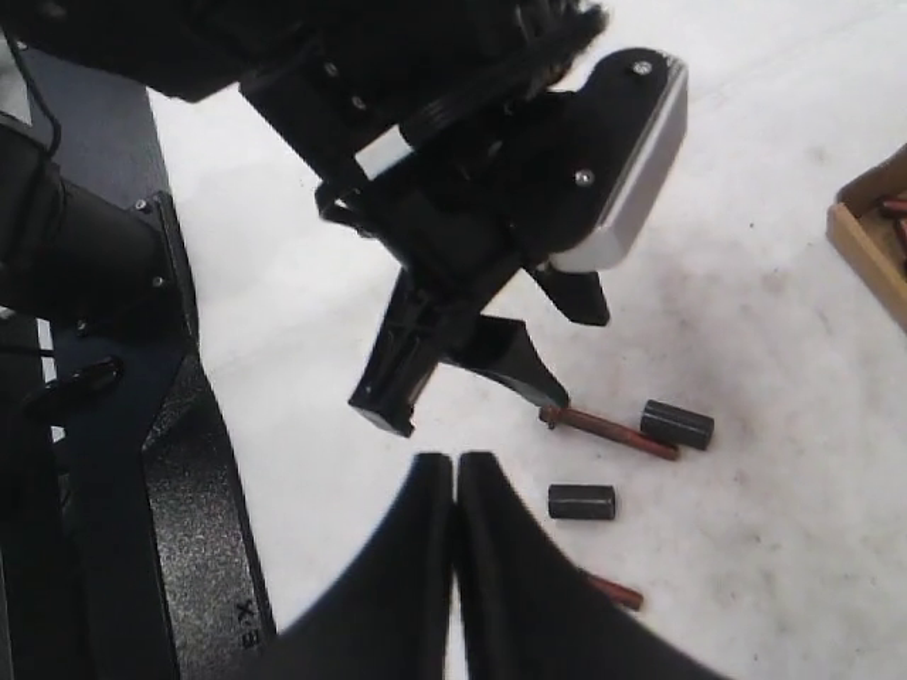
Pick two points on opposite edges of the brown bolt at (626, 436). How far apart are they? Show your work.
True size ≈ 7.2 cm
Opposite edges: (540, 413), (677, 450)
Size in the image = √((677 − 540)² + (450 − 413)²) = 142 px
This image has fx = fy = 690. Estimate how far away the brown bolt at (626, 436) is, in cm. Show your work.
Depth = focal length × true size / size in the image = 690 × 7.2 / 142 = 35.0 cm
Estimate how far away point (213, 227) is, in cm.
51.9
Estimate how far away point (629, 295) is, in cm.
39.7
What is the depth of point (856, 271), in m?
0.356
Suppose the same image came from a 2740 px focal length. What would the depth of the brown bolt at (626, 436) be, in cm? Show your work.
Depth = focal length × true size / size in the image = 2740 × 7.2 / 142 = 138.9 cm
